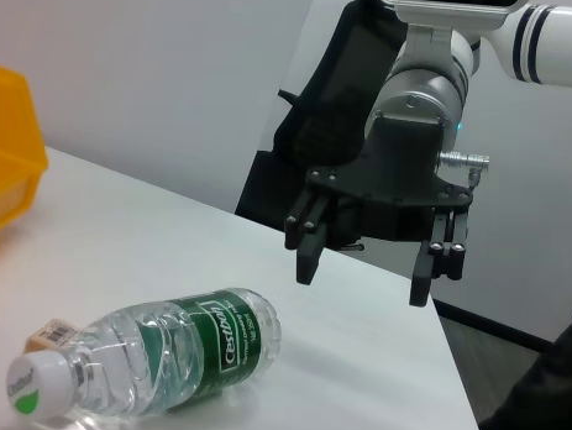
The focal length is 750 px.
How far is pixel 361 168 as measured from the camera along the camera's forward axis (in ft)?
1.396

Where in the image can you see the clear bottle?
(158, 356)

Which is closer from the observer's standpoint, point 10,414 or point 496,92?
point 10,414

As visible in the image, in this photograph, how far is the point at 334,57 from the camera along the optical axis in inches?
93.29

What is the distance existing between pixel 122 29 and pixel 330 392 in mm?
475

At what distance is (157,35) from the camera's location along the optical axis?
81.2 cm

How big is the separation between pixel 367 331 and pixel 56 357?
1.134 feet

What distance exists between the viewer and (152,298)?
1.858 ft

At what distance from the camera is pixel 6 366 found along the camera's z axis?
0.426 meters

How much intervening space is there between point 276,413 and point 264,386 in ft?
0.096

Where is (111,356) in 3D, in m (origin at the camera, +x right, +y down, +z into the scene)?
(-0.089, 0.072, 0.385)

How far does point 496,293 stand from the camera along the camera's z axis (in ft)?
9.504

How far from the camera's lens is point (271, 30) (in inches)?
32.22

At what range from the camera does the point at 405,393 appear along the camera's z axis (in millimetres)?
573

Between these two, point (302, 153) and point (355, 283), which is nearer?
point (355, 283)

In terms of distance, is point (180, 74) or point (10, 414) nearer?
point (10, 414)

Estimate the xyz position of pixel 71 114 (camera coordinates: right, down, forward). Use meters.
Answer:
(-0.240, -0.113, 0.835)

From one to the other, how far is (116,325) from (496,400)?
228.1 cm
